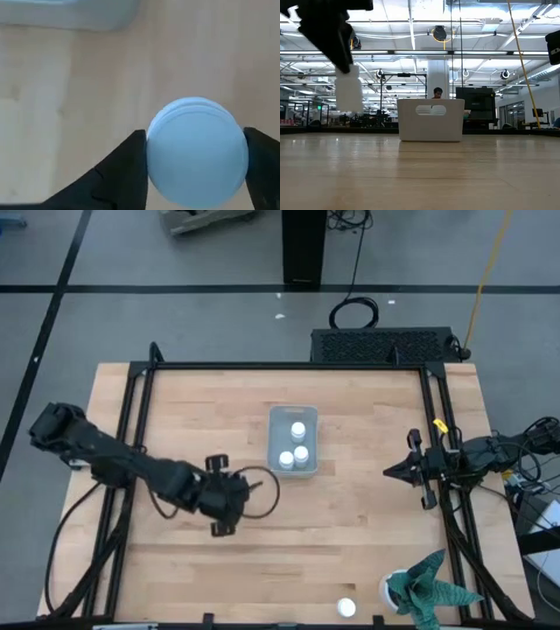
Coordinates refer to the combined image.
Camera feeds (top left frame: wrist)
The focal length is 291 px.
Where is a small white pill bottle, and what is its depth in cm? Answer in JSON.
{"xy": [196, 154], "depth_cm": 9.7}
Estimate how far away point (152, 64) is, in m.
0.24
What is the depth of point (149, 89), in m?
0.24
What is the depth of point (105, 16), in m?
0.22
